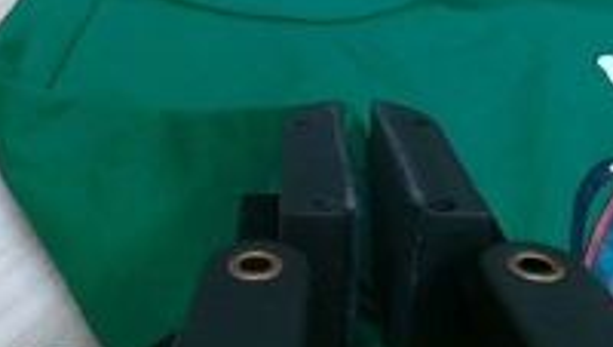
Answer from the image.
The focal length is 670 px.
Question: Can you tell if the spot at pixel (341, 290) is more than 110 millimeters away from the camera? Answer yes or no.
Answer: No.

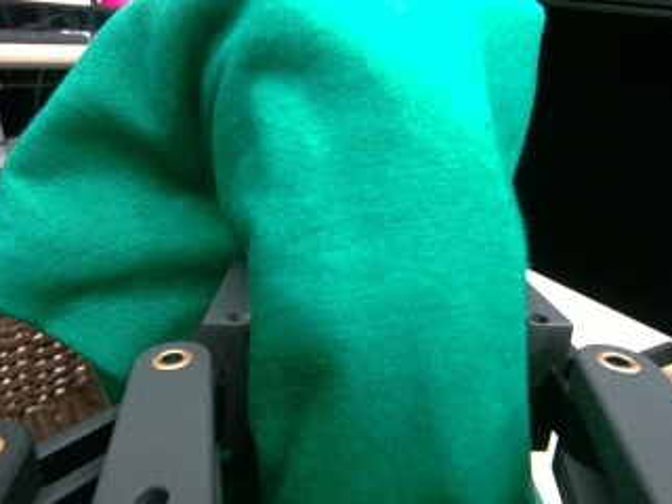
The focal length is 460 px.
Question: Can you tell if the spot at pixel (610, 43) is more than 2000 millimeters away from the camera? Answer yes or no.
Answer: No.

